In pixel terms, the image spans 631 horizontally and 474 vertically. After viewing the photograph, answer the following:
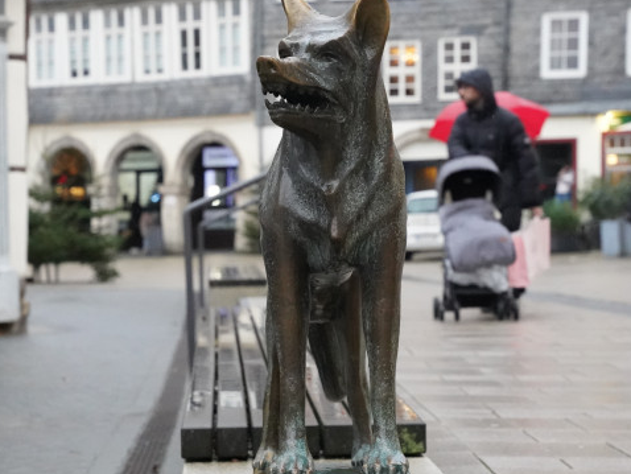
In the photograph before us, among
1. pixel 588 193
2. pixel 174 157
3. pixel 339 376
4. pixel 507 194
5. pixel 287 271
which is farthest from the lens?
pixel 174 157

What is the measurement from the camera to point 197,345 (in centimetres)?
641

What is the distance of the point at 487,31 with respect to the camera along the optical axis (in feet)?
112

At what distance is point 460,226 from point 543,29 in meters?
24.6

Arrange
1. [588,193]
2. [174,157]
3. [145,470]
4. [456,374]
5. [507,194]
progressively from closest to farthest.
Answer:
[145,470], [456,374], [507,194], [588,193], [174,157]

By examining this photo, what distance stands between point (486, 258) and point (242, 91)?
86.0ft

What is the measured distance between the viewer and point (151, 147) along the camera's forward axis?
1464 inches

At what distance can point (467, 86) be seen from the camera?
10.5 meters

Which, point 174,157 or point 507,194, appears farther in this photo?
point 174,157

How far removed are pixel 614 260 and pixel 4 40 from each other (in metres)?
16.8

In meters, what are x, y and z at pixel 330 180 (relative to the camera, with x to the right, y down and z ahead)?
(0.04, -0.14, 2.95)

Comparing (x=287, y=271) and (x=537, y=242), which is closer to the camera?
(x=287, y=271)

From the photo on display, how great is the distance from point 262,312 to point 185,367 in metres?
1.95

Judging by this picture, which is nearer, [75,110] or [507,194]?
[507,194]

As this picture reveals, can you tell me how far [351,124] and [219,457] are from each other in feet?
5.08

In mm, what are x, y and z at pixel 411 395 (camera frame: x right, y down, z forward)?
(559, 925, 6876)

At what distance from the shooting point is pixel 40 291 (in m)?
18.3

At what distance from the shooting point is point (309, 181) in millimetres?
2975

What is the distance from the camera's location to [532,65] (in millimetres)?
33778

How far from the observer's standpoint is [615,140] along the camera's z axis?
109 ft

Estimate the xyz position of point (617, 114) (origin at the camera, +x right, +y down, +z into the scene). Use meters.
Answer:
(8.46, -3.44, 33.00)

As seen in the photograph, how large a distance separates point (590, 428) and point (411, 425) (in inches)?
82.3

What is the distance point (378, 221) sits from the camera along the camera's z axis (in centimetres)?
300
